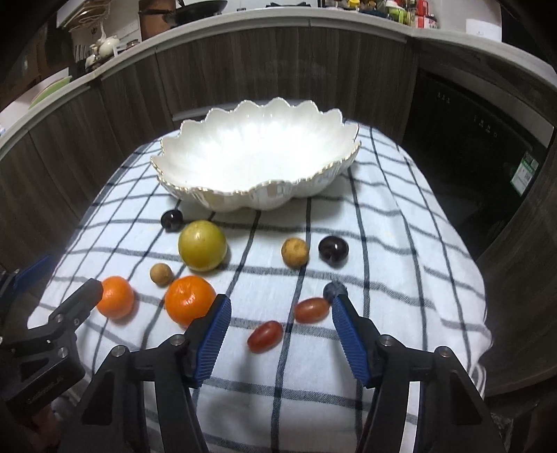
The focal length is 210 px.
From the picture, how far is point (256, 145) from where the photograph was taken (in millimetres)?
347

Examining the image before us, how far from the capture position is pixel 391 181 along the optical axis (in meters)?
0.270

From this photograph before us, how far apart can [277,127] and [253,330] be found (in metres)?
0.337

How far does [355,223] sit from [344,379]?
0.522 feet

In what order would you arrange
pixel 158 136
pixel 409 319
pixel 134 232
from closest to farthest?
pixel 409 319
pixel 134 232
pixel 158 136

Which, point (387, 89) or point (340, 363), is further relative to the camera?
point (387, 89)

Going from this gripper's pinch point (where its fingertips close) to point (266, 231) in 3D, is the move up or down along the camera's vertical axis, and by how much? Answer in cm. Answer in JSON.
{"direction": "up", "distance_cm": 4.6}

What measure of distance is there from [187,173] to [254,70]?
60.4cm

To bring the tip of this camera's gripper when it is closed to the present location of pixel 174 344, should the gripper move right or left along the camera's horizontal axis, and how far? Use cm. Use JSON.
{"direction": "left", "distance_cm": 4.1}

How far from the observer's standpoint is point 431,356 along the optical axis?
0.056 meters

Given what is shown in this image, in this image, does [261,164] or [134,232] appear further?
[261,164]

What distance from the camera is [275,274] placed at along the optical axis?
0.647ft

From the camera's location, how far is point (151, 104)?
2.170ft

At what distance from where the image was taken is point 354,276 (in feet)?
0.618

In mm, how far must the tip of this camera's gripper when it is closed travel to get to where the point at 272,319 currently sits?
50

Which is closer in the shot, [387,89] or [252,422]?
[252,422]

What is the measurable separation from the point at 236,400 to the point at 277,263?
12.8cm

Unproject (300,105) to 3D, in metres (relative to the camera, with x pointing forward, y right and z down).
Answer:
(0.327, 0.034, -0.241)

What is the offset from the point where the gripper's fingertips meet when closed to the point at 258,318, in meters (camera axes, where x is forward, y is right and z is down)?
(0.041, -0.020, 0.028)

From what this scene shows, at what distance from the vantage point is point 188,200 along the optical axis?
218 millimetres

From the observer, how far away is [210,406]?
0.396ft

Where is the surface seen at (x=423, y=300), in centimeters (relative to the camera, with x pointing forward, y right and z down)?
(15.3, 12.4, 5.2)

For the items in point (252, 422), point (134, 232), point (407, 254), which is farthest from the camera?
point (134, 232)

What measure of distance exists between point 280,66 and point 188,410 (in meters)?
0.855

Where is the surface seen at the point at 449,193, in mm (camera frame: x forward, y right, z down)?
(474, 491, -135)

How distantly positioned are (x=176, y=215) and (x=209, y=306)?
0.423ft

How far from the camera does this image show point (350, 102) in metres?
0.671
